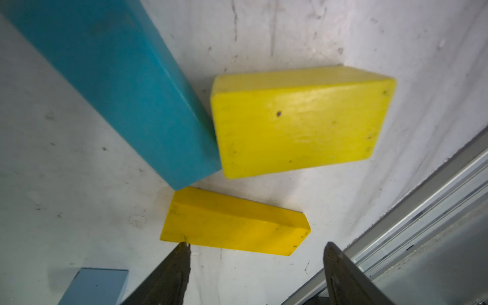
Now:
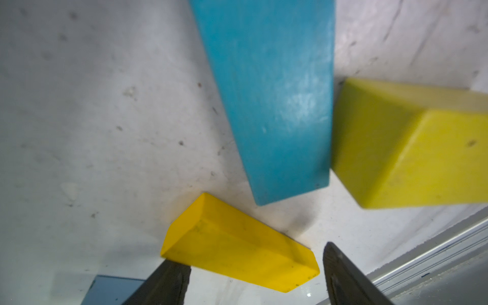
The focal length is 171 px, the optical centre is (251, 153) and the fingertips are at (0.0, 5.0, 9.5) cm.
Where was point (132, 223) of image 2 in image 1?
[92, 218]
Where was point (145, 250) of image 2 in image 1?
[112, 241]
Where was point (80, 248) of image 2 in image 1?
[58, 244]
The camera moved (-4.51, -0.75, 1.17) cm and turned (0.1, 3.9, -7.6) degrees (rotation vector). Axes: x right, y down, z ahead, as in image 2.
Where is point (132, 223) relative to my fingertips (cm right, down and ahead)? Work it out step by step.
Same point in image 1: (92, 218)
Lens distortion: small
Corrected for the turn = (92, 218) rotated by (-0.1, -3.9, 7.6) degrees = (61, 199)
Parallax in x = 61 - 132 = -71 px
Pixels from centre = 61 - 251 = -190 px
Depth = (focal length * move right - pixels from centre * move ahead) / parallax = (171 * (-4.51) - (-190) * 1.17) / (-71) = (-771.21 - (-222.3)) / (-71) = -548.91 / (-71) = 7.7 cm
Right of the camera ≈ -5.4 cm
Down from the camera ≈ 3.0 cm
Offset = (right, down, depth) - fingertips = (-5.4, 3.0, 7.7) - (0.0, 5.0, 9.5) = (-5.4, -2.0, -1.8) cm
Between the fingers? no
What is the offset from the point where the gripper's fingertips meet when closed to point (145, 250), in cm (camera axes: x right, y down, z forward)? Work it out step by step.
Same point in image 1: (112, 241)
Lens distortion: small
Corrected for the turn = (112, 241) rotated by (-0.1, -3.9, 7.6) degrees = (80, 226)
Parallax in x = 80 - 145 = -65 px
Pixels from centre = 80 - 251 = -171 px
Depth = (focal length * move right - pixels from centre * move ahead) / parallax = (171 * (-4.51) - (-171) * 1.17) / (-65) = (-771.21 - (-200.07)) / (-65) = -571.14 / (-65) = 8.8 cm
Right of the camera ≈ -5.5 cm
Down from the camera ≈ 4.7 cm
Offset = (right, down, depth) - fingertips = (-5.5, 4.7, 8.8) - (0.0, 5.0, 9.5) = (-5.5, -0.3, -0.7) cm
Between the fingers? no
